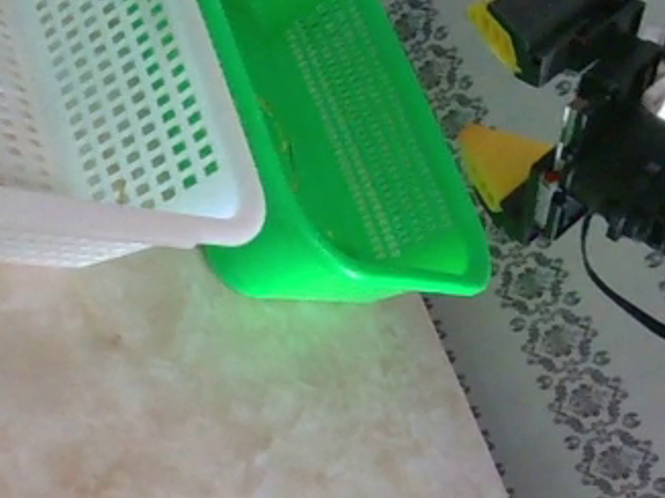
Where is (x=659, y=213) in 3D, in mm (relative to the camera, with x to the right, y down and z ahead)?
(159, -16, 414)

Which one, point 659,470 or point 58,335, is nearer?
point 58,335

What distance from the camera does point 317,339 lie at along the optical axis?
58.3cm

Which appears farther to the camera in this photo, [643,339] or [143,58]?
[643,339]

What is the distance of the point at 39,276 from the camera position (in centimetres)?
40.8

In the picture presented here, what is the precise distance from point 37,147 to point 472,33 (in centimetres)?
51.0

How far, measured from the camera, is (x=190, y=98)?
0.430 metres

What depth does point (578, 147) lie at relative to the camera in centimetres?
43.2

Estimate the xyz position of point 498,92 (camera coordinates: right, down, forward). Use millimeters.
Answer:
(157, -148, 811)

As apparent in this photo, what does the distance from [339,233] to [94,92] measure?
0.273 m

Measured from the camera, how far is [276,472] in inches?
18.75

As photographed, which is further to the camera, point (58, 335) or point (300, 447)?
point (300, 447)

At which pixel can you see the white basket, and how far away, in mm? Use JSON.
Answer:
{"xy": [156, 139], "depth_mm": 434}

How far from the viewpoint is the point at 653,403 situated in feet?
2.340

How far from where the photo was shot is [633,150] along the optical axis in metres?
0.425

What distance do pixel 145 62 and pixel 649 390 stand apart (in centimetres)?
51.5

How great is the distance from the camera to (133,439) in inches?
15.85

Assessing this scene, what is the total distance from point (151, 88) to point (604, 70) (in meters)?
0.233
